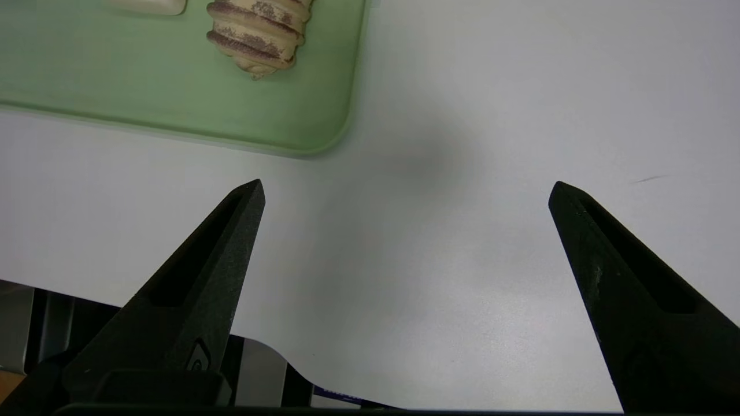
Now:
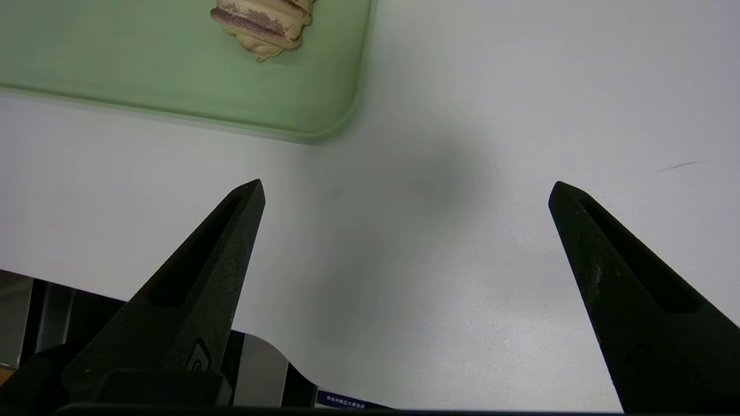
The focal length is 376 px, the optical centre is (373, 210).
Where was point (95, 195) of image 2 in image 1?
[98, 209]
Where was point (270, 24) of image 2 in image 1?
[265, 47]
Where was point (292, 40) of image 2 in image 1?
[287, 61]
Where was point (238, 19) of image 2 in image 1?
[234, 43]
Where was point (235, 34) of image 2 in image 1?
[231, 56]
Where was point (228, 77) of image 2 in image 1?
[224, 95]
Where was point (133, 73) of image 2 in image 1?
[133, 91]
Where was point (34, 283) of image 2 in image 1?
[35, 293]
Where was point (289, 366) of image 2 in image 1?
[287, 367]
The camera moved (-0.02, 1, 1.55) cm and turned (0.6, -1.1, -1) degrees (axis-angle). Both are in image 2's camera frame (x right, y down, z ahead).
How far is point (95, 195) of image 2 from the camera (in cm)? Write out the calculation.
In image 1: (98, 209)
Lens distortion: small
Corrected for the turn = (98, 209) rotated by (-0.6, 1.1, 1) degrees = (109, 208)
Disparity in x = 109 - 95 = 14 px
Pixels from centre = 109 - 373 = -264 px
Depth = (focal length × move right - pixels from centre × move ahead) / disparity = (376 × (-0.02) - (-264) × 1.55) / 14 = (-7.52 - (-409.2)) / 14 = 401.68 / 14 = 28.7 cm
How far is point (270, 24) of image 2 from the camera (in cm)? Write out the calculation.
In image 1: (265, 47)
Lens distortion: small
Corrected for the turn = (265, 47) rotated by (-0.6, 1.1, 1) degrees = (276, 51)
Disparity in y = 51 - 24 = 27 px
Pixels from centre = 51 - 210 = -159 px
Depth = (focal length × move down - pixels from centre × move ahead) / disparity = (376 × 1 - (-159) × 1.55) / 27 = (376 - (-246.45)) / 27 = 622.45 / 27 = 23.1 cm
